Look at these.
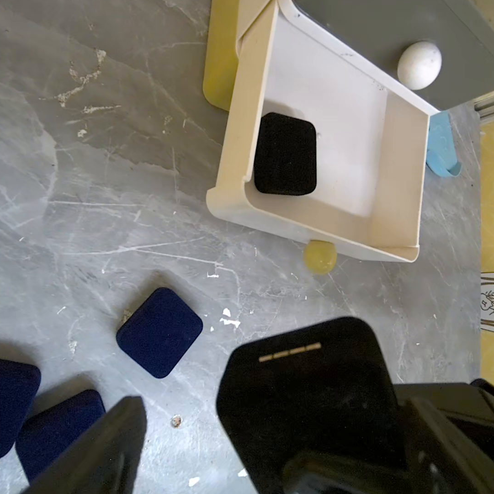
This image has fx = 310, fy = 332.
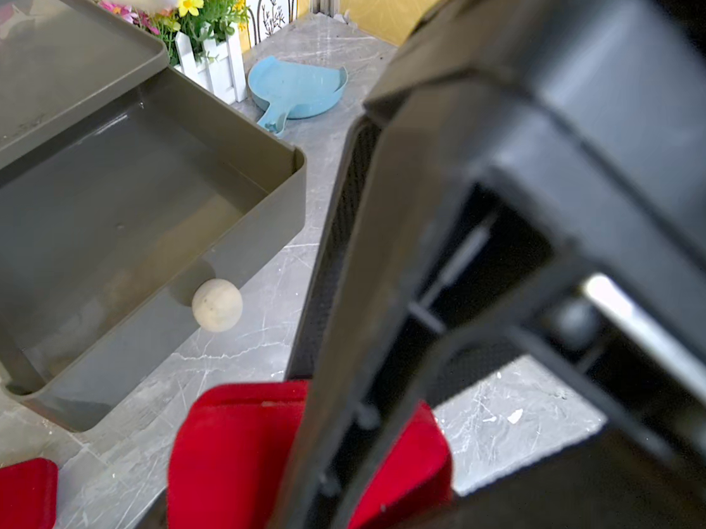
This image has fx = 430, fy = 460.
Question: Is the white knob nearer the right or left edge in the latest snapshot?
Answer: Left.

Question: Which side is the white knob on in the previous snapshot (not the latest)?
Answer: Right.

